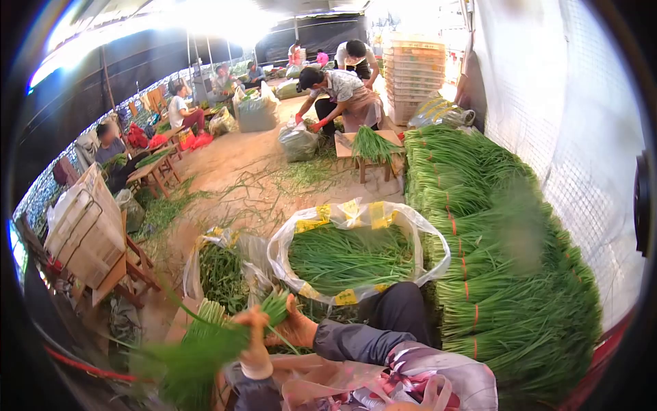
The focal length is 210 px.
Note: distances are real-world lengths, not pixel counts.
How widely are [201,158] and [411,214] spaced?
2.630 meters

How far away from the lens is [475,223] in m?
0.766

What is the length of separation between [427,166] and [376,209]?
43.6cm

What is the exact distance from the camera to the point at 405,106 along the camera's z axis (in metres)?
2.054

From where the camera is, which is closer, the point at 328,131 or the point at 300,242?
the point at 300,242

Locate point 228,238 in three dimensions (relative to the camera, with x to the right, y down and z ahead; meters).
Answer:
(-0.519, 0.173, 0.966)

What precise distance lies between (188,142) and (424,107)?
321.8 centimetres

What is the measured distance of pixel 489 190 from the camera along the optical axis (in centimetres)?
92.6

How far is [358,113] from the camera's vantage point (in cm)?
172.7

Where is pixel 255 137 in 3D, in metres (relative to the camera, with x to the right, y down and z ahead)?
(-0.920, -0.816, 2.374)

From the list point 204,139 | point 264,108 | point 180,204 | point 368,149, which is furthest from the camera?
point 204,139

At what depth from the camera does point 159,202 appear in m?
1.615

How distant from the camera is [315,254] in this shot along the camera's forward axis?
780 millimetres

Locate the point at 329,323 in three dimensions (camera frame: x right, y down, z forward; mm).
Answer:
(-2, 246, 387)

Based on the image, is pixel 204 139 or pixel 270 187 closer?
pixel 270 187

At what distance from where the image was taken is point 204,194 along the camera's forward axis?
1644 mm

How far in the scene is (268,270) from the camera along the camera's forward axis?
0.986 meters

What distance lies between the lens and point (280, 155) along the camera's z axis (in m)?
1.973

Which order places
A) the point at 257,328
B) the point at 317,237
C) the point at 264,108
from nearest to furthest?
1. the point at 257,328
2. the point at 317,237
3. the point at 264,108

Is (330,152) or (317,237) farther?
(330,152)

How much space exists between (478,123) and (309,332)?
2076 millimetres

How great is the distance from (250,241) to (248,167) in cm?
101.6

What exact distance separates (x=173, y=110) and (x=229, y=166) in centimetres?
165.1
